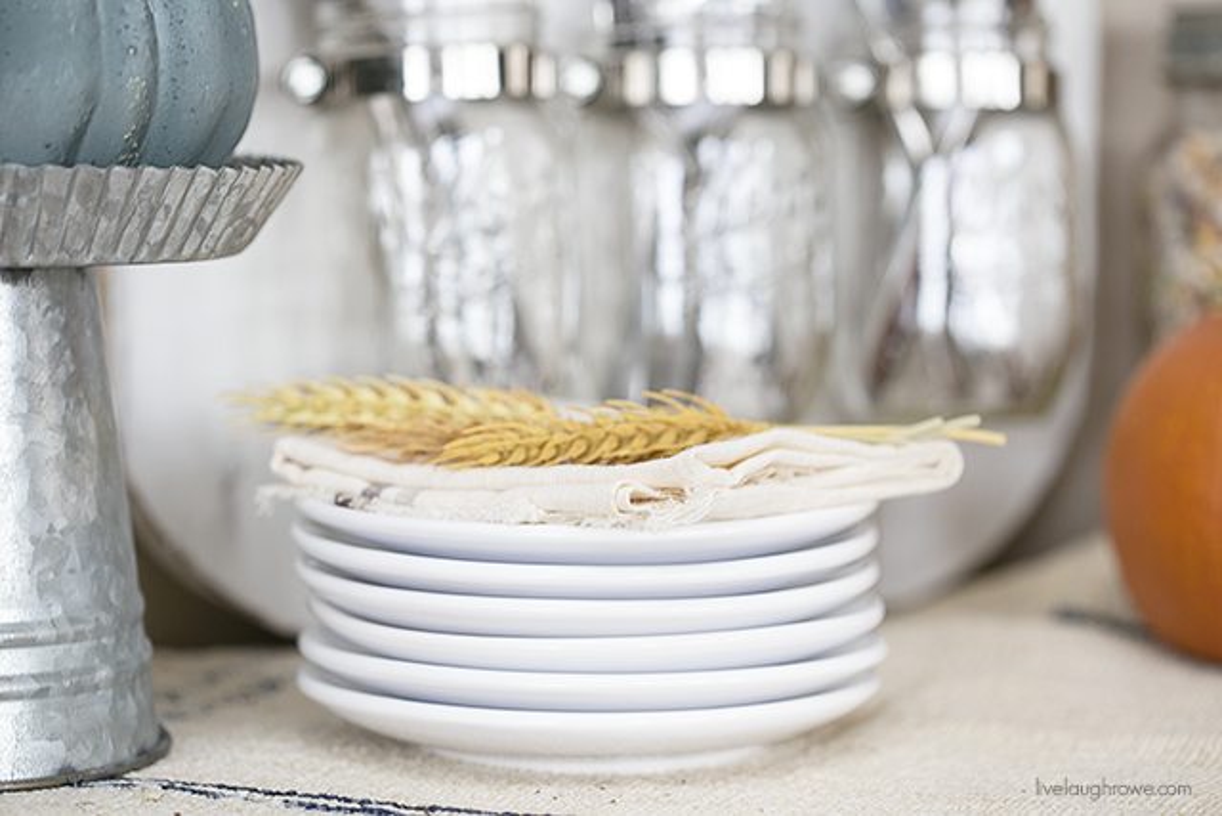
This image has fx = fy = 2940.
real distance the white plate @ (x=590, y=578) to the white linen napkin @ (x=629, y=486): 3.1 centimeters
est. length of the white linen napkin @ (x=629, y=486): 19.1 centimeters
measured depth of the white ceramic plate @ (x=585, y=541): 79.6 centimeters
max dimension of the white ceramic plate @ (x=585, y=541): 15.2 centimeters
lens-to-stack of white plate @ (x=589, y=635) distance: 80.6 centimeters
